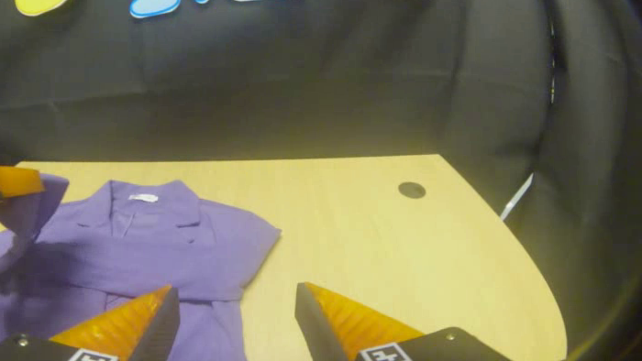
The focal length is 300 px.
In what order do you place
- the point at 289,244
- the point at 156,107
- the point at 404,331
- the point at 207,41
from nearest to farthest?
1. the point at 404,331
2. the point at 289,244
3. the point at 207,41
4. the point at 156,107

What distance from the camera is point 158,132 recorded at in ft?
1.79

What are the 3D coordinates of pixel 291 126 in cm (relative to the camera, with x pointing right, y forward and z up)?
(-5.8, 58.2, 12.1)

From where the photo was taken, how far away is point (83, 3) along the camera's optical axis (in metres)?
0.35

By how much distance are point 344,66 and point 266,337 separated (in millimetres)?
509

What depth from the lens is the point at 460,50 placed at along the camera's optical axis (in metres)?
0.54

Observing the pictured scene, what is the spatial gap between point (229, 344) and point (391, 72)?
22.35 inches

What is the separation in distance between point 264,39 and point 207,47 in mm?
108

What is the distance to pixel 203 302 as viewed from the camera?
10.86 inches

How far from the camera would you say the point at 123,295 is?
0.26 meters

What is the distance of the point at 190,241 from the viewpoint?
38.0cm

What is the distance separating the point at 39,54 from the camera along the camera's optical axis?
0.38 m

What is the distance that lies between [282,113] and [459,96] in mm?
402

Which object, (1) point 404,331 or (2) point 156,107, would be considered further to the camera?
(2) point 156,107

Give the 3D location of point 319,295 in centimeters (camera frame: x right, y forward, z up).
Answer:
(0.3, 14.2, -6.7)

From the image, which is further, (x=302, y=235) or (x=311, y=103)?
(x=311, y=103)

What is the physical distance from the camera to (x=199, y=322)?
255 mm

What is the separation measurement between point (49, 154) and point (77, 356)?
791mm

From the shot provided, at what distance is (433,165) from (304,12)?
1.404ft

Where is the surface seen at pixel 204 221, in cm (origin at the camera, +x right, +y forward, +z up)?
(-17.3, 41.8, -7.3)

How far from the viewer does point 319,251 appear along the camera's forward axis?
38.5cm

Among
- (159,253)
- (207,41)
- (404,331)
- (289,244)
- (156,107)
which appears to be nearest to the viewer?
(404,331)

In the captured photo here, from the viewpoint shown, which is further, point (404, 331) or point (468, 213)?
point (468, 213)
